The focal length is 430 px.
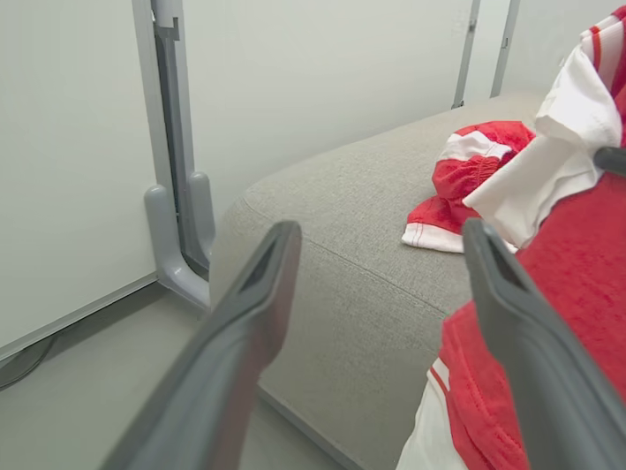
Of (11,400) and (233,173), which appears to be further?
(233,173)

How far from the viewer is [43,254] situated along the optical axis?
0.679 m

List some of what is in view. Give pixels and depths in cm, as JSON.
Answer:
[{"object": "red garment", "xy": [624, 295], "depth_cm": 17.2}, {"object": "sofa", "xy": [342, 250], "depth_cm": 43.4}]

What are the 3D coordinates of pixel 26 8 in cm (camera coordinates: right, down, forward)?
(-33.7, -26.8, 54.1)

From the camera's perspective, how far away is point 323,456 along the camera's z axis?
61.2 centimetres

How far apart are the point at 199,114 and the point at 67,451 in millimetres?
527

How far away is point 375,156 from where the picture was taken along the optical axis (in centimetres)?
58.2

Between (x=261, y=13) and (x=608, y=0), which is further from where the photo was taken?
(x=608, y=0)

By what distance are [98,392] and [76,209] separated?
0.274 metres

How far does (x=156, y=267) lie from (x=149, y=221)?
9.5cm

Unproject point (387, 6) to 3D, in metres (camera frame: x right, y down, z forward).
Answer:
(0.180, -0.566, 1.008)

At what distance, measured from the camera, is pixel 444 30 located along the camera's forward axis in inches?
48.62

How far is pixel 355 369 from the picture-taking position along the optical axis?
418 mm

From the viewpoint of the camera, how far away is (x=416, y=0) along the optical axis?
3.533 ft

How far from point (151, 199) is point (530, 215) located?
2.199 ft

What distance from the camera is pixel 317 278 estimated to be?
43.8 centimetres

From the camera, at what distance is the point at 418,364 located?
364mm

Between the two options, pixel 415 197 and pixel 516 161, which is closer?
pixel 516 161
